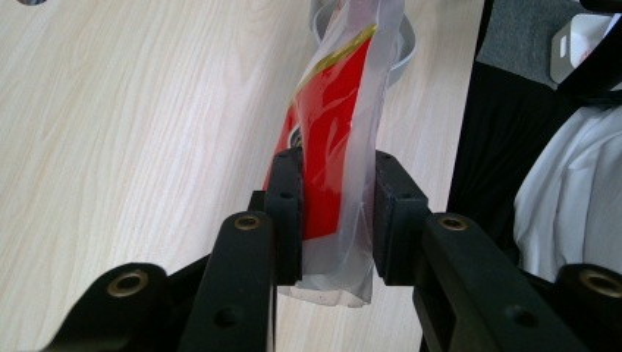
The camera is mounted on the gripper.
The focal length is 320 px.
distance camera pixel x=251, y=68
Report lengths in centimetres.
It's about 35.5 cm away.
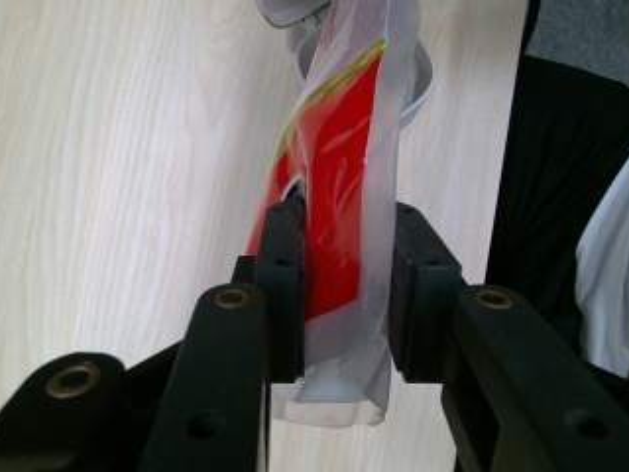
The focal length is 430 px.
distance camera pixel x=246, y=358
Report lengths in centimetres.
It's about 6.3 cm away.
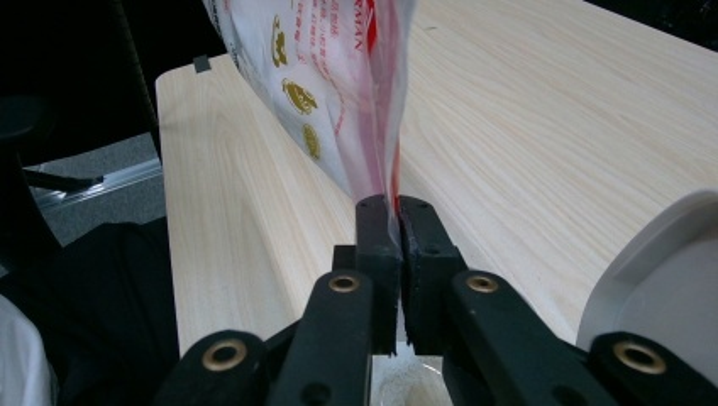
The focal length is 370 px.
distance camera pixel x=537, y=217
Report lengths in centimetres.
It's about 28.6 cm away.
